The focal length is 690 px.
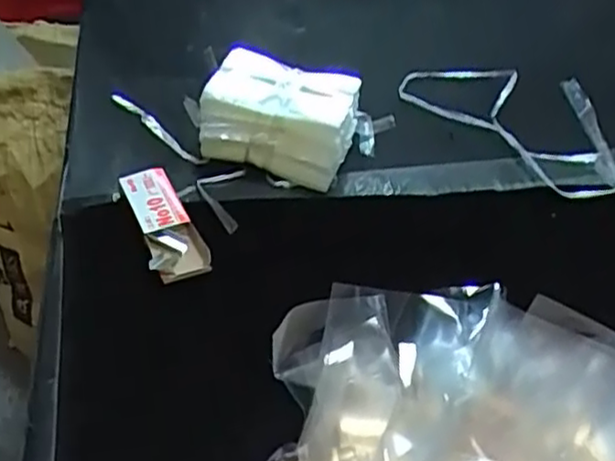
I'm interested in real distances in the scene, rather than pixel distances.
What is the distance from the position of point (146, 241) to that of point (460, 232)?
0.223 meters

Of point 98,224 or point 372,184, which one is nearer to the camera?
point 98,224

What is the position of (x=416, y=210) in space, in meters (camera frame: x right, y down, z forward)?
(0.073, -0.013, 0.468)

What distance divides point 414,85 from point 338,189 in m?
0.152

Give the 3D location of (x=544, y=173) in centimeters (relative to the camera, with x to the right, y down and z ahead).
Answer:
(16.5, -4.0, 49.2)

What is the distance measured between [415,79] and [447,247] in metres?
0.150

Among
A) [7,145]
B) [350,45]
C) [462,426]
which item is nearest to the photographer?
[462,426]

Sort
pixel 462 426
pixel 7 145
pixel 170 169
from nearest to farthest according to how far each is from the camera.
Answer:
1. pixel 462 426
2. pixel 170 169
3. pixel 7 145

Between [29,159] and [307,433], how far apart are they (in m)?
0.683

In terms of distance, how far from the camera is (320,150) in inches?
17.38

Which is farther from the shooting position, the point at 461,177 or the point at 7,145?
the point at 7,145

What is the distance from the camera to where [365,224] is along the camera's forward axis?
1.508 ft

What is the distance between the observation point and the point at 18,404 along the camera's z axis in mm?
1092

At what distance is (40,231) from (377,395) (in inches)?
26.68

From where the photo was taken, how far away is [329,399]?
29.8 centimetres

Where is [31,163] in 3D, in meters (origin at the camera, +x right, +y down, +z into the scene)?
(-0.351, -0.086, 0.865)

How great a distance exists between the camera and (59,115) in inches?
34.29

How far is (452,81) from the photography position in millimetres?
572

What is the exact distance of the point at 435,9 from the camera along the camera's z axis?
2.307 ft

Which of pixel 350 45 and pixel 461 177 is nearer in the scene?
pixel 461 177

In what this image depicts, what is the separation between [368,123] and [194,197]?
0.133 m

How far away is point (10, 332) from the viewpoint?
1.108m

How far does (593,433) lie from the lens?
0.301 metres
